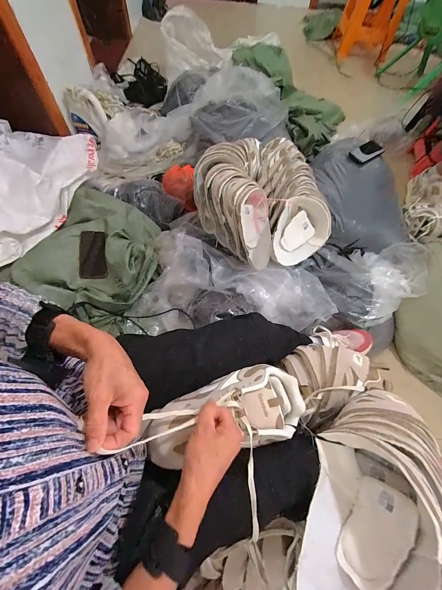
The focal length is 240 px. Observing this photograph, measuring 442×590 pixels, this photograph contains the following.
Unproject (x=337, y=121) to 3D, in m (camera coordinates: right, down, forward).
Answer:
(0.741, -1.105, 1.560)

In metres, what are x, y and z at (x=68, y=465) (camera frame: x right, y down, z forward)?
(-0.131, 0.147, 0.210)

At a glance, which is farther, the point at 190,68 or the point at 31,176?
the point at 190,68

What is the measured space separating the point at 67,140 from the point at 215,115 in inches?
24.78

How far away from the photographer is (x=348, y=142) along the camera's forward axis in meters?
1.079

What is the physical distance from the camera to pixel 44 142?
99.7 centimetres

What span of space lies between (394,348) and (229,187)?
79.3cm

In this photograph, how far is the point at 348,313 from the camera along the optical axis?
78.9 centimetres

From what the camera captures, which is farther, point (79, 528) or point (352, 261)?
point (352, 261)

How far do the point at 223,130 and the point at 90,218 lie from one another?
69.9 cm

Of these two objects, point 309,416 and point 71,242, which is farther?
point 71,242

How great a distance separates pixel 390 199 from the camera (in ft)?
3.491

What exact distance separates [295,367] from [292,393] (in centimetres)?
9.7

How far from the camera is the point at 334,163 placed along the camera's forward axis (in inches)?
42.62

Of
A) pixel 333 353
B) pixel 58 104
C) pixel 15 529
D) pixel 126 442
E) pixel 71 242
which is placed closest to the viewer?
pixel 15 529

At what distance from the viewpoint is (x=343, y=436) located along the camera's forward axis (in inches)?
15.02

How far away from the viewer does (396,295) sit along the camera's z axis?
808mm

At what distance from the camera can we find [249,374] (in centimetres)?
41.1

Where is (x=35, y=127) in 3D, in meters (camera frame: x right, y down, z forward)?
(-0.803, -0.725, 1.063)

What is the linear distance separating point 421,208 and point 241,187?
2.838 feet

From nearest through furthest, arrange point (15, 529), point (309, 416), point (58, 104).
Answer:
point (15, 529), point (309, 416), point (58, 104)

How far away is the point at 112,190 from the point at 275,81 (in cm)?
108.9

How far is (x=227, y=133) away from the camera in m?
1.094
